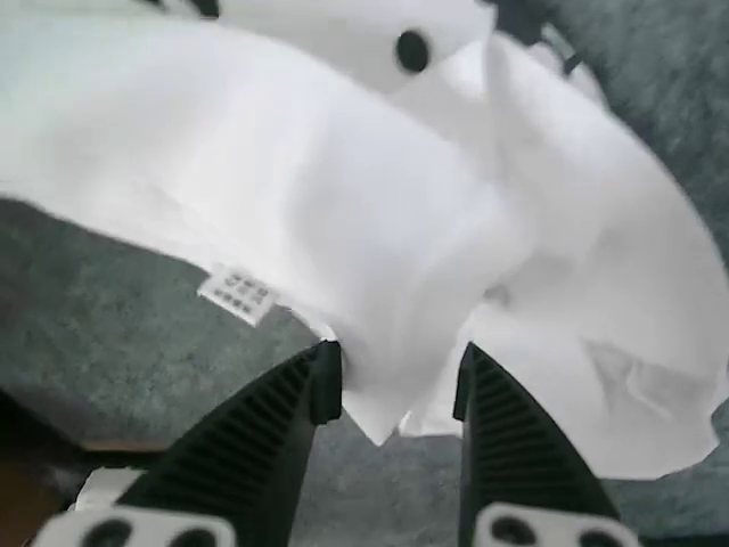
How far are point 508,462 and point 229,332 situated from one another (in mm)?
144

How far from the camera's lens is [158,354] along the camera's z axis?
0.218m

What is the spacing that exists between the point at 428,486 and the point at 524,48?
0.649 ft

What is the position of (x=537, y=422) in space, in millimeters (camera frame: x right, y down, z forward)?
(31, 29, 99)

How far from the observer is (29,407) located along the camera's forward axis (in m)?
0.243

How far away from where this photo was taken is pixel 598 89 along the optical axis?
5.74 inches

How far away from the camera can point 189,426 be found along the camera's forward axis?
0.242 m

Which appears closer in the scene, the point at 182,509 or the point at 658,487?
the point at 182,509

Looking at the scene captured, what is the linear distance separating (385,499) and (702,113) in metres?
0.213

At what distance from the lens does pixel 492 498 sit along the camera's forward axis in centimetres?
8.1

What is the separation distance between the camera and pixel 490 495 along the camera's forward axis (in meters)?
0.082

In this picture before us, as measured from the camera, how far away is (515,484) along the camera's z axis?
0.084 meters

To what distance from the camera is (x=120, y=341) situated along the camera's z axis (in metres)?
0.215

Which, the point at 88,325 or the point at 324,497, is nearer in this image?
the point at 88,325

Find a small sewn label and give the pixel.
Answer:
(236,292)

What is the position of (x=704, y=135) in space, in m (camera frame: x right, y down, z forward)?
(0.095, -0.040, 0.150)

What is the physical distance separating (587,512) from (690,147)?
12.0 centimetres

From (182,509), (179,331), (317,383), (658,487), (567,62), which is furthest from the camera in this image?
(658,487)
